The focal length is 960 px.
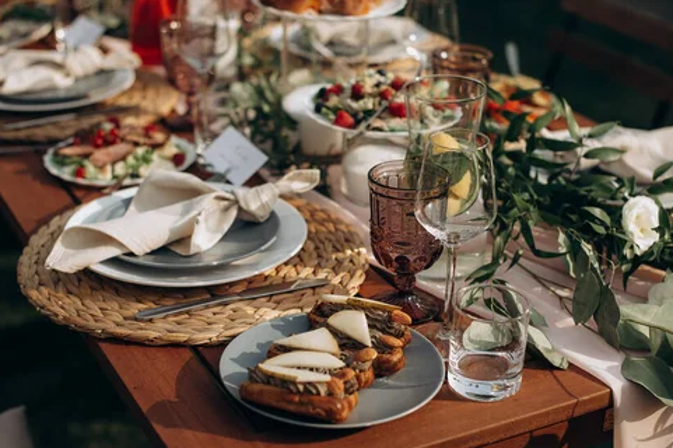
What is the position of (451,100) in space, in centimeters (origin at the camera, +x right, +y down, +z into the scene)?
(17, -18, 143)

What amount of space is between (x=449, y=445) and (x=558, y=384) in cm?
19

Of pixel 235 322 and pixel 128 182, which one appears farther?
pixel 128 182

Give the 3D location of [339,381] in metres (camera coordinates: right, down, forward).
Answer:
(0.00, 0.17, 1.01)

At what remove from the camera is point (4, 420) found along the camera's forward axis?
63.1 inches

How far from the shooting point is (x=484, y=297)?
117cm

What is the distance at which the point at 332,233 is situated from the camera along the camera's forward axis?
1484mm

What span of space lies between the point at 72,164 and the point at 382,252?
75cm

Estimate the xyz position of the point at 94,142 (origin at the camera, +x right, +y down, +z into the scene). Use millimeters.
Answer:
(-450, -152, 1798)

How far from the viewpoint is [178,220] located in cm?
136

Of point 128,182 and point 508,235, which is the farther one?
point 128,182

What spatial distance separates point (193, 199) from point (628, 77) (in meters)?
1.35

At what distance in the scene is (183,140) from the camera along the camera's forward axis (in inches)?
73.4

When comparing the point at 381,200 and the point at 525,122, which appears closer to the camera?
the point at 381,200

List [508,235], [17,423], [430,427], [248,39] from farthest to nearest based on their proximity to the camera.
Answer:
[248,39] → [17,423] → [508,235] → [430,427]

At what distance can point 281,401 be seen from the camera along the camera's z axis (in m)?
1.01

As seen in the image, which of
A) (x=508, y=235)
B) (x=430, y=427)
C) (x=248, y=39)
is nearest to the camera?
(x=430, y=427)

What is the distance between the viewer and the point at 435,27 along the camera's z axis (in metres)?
1.98

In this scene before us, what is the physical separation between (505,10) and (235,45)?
3980 millimetres

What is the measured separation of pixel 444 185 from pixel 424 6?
0.92 meters

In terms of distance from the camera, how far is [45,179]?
1.74 meters

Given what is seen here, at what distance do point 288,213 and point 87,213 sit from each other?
1.01 ft

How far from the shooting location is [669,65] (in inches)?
196
